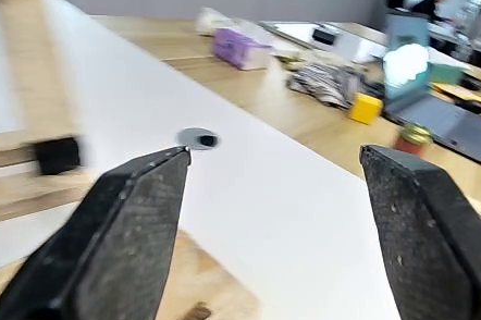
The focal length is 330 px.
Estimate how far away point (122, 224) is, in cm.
6.2
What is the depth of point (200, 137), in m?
0.495
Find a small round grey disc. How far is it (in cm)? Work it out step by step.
Position in the image: (196, 138)
Endpoints: (176, 138), (218, 138)
Apparent span = 218 - 176 = 42 px
Physical span ≈ 6.1 cm
Depth = focal length * physical span / apparent span = 330 * 6.1 / 42 = 47.9 cm
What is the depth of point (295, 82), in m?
0.786
